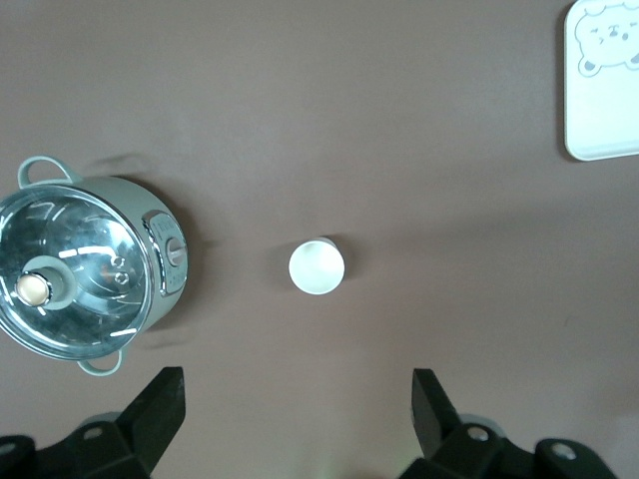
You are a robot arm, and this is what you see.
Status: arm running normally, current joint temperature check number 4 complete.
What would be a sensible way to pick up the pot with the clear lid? By its two side handles
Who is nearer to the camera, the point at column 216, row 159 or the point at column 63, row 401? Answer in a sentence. Out of the point at column 216, row 159 and the point at column 63, row 401, closest to the camera is the point at column 216, row 159.
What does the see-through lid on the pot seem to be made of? It seems to be made of clear glass.
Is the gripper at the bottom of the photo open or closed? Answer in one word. Open
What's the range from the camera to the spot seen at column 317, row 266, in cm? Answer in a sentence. The camera is separated from the spot seen at column 317, row 266 by 54.3 centimeters.
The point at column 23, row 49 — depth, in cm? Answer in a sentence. In camera coordinates, the point at column 23, row 49 has a depth of 57.7 centimeters.
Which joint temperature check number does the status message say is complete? Check number 4
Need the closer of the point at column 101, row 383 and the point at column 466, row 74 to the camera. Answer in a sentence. Of the point at column 101, row 383 and the point at column 466, row 74, the lower depth value goes to the point at column 466, row 74.
